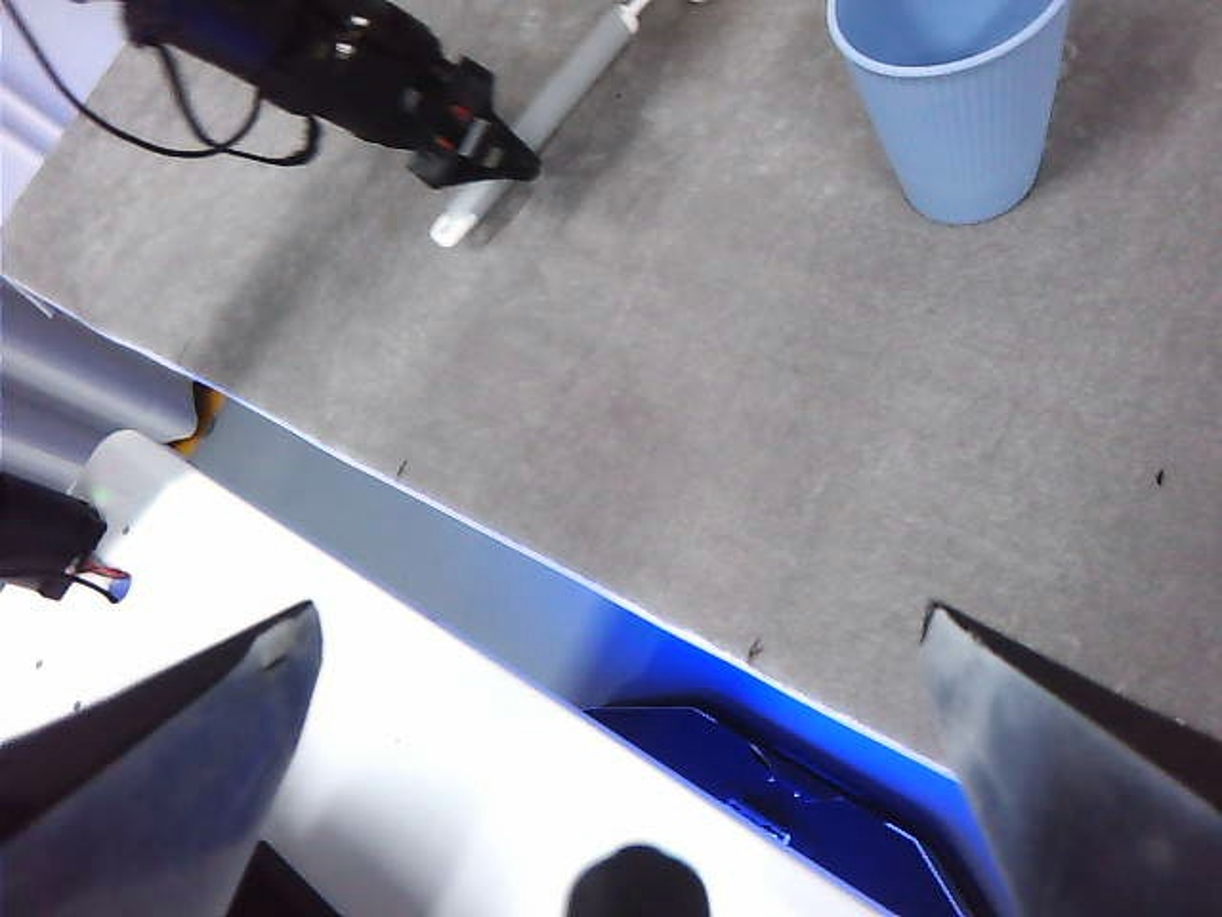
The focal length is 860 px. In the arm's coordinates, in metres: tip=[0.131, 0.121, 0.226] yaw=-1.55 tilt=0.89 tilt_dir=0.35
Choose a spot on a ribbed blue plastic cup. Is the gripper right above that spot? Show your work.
Ribbed blue plastic cup: pixel (951, 75)
Where the gripper would land: (843, 774)
Offset right in the picture ≈ 0.074 m
Offset up in the picture ≈ 0.202 m
Picture right, in the arm's axes = (cos(yaw), sin(yaw)) = (cos(-1.55), sin(-1.55)) = (0.021, -1.000)
Picture up, in the arm's axes = (-sin(yaw), cos(yaw)) = (1.000, 0.021)
Move = offset right × picture right + offset up × picture up = 0.074 × (0.021, -1.000) + 0.202 × (1.000, 0.021) = (0.204, -0.070) m
New position = tip + move = (0.131, 0.121) + (0.204, -0.070) = (0.335, 0.051) m
Distance to move = √(0.204² + (-0.070)²) = 0.216 m
Lined up (within 0.02 m)? 0.216 ≥ 0.02, so no
